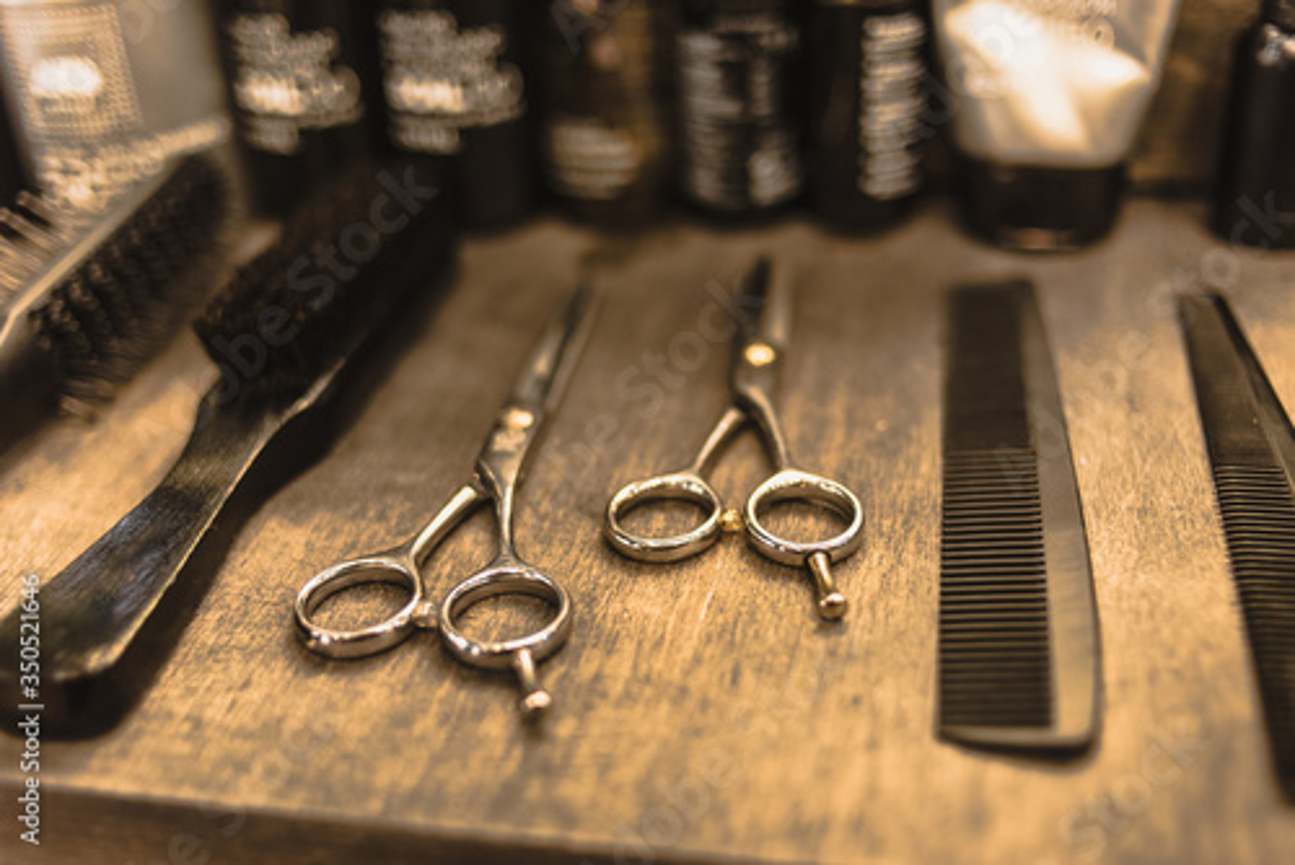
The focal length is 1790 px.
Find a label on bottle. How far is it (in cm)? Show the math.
Position in the image: (739, 112)
Edges: (736, 19), (742, 208)
Size in the image = sqrt((742 - 736)**2 + (208 - 19)**2) = 189 px
Physical size ~ 6.7 cm
Depth = focal length * physical size / size in the image = 1790 * 6.7 / 189 = 63.5 cm
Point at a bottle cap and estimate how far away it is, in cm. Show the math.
Position in the image: (1039, 203)
Edges: (962, 200), (1117, 205)
Size in the image = sqrt((1117 - 962)**2 + (205 - 200)**2) = 155 px
Physical size ~ 5.5 cm
Depth = focal length * physical size / size in the image = 1790 * 5.5 / 155 = 63.5 cm
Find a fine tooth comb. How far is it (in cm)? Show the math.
Position in the image: (1011, 537)
Edges: (995, 283), (1026, 744)
Size in the image = sqrt((1026 - 995)**2 + (744 - 283)**2) = 462 px
Physical size ~ 12.5 cm
Depth = focal length * physical size / size in the image = 1790 * 12.5 / 462 = 48.4 cm
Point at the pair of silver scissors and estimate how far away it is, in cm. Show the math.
Position in the image: (488, 578)
Edges: (363, 656), (591, 293)
Size in the image = sqrt((591 - 363)**2 + (656 - 293)**2) = 429 px
Physical size ~ 12.0 cm
Depth = focal length * physical size / size in the image = 1790 * 12.0 / 429 = 50.1 cm
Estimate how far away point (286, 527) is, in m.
0.514
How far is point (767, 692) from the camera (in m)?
0.452
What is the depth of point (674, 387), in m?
0.568
